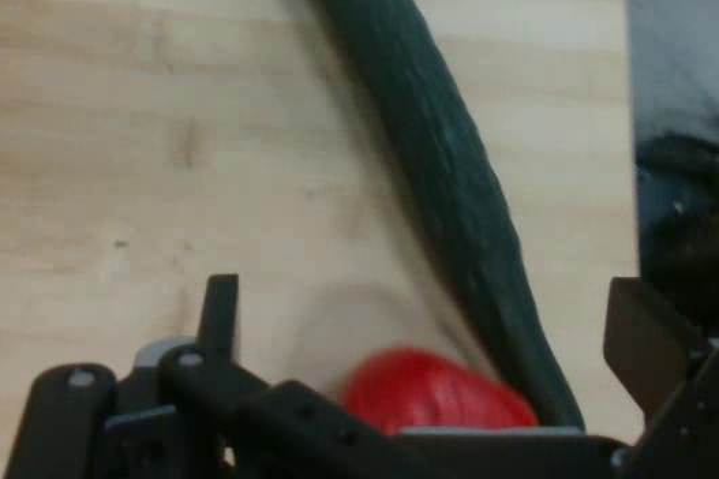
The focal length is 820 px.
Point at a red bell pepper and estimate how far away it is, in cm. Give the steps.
Location: (435, 395)
Opposite edges: (340, 393), (504, 385)
Size in the image = √((504 − 340)² + (393 − 385)²) = 164 px
Actual size ≈ 5.7 cm
Depth = focal length × actual size ÷ size in the image = 820 × 5.7 ÷ 164 = 28.5 cm
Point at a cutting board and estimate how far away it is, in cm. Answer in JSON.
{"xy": [120, 138], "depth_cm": 35.0}
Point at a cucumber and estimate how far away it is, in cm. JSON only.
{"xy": [419, 97], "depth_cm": 33.7}
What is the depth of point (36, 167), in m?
0.344
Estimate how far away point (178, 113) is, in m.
0.355
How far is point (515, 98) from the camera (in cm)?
37.1
